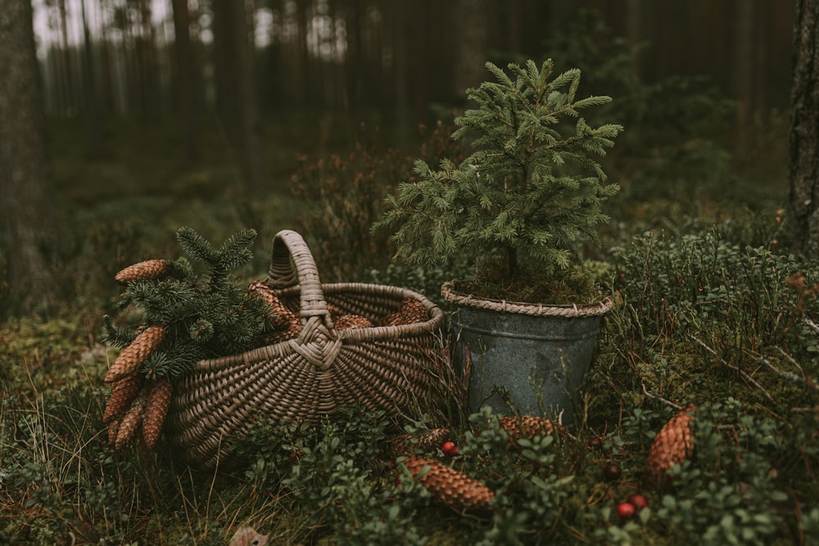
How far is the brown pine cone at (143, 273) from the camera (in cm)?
248.0
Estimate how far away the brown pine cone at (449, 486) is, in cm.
197.1
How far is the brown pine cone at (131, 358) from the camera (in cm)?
225.8
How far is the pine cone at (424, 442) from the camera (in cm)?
235.7
